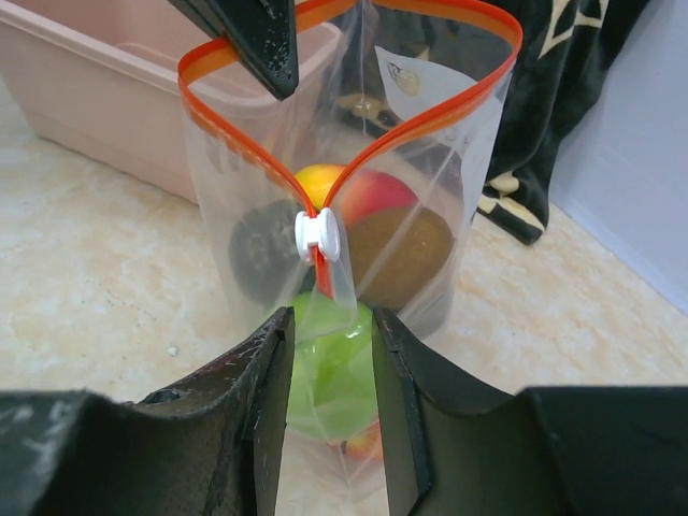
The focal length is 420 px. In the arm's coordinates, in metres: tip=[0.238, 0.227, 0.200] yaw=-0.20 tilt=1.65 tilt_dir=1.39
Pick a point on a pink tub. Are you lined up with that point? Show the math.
Pink tub: pixel (89, 65)
Going straight down, the gripper lands at: (264, 481)
Error right in the image ≈ -0.185 m
Error up in the image ≈ 0.245 m
Image right, in the arm's axes = (cos(yaw), sin(yaw)) = (cos(-0.20), sin(-0.20)) = (0.980, -0.199)
Image up, in the arm's axes = (-sin(yaw), cos(yaw)) = (0.199, 0.980)
Move = error right × image right + error up × image up = -0.185 × (0.980, -0.199) + 0.245 × (0.199, 0.980) = (-0.133, 0.277) m
Goal = tip + move = (0.238, 0.227) + (-0.133, 0.277) = (0.105, 0.504) m
Length of the move = √((-0.133)² + 0.277²) = 0.307 m
Lined up (within 0.02 m)? 0.307 ≥ 0.02, so no
